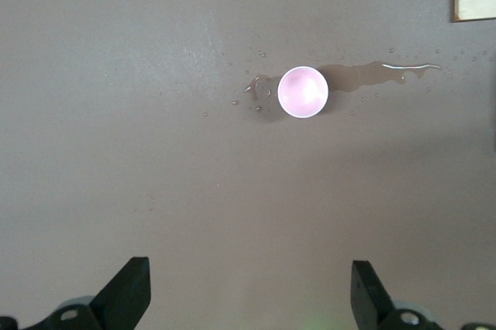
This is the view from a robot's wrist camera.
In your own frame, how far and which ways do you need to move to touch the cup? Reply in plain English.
Using the gripper's own axes, the move from the fingertips to the cup is 5.9 cm to the right, 11.9 cm up and 40.4 cm forward.
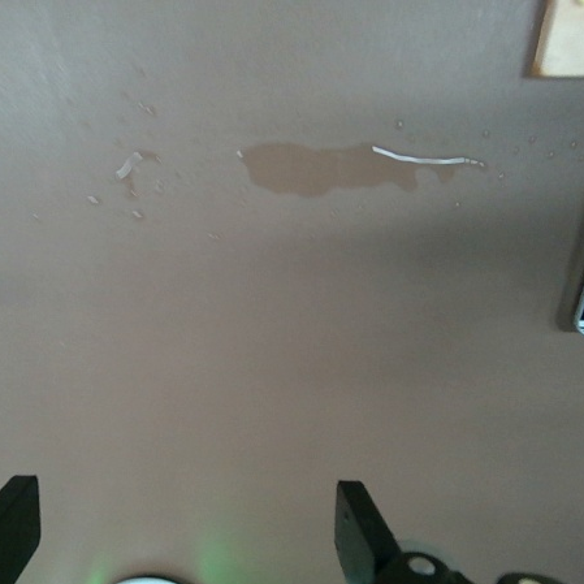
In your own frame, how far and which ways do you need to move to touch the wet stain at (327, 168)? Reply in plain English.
Using the gripper's own axes, the move from the fingertips to the wet stain at (327, 168) is 10.7 cm to the right, 17.2 cm up and 31.1 cm forward.
